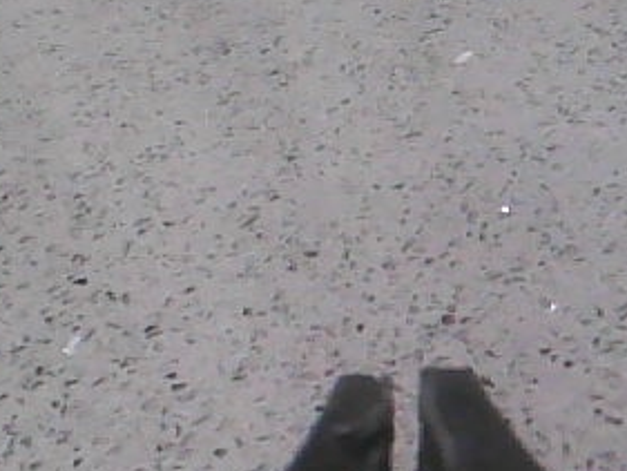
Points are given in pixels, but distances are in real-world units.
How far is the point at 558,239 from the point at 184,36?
140mm

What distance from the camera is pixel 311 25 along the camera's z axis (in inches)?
11.90

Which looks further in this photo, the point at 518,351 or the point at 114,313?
the point at 114,313

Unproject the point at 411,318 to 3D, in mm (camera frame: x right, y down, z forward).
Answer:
(18, 15, 202)

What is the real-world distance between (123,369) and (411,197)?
0.069 meters

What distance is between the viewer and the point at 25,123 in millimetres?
283

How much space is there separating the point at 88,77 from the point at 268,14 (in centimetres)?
5.3

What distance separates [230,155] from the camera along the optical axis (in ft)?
0.839

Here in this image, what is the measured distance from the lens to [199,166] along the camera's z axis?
254mm

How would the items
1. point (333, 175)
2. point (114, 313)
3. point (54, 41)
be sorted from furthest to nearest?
point (54, 41) > point (333, 175) > point (114, 313)

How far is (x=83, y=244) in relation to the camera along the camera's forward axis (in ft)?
0.779

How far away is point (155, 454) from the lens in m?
0.187

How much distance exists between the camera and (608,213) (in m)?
0.215

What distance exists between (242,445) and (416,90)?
112 mm

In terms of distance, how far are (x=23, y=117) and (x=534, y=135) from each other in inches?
5.14

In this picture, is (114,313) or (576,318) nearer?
(576,318)

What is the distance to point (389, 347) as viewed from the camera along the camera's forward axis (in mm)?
197

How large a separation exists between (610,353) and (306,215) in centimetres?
7.4

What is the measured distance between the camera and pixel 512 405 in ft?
0.593

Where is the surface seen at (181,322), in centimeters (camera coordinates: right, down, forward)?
(-2.5, 1.6, 21.2)

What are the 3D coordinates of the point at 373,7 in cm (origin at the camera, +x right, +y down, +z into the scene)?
(1.7, -6.4, 30.4)

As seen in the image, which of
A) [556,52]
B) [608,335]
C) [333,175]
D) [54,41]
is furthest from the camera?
[54,41]
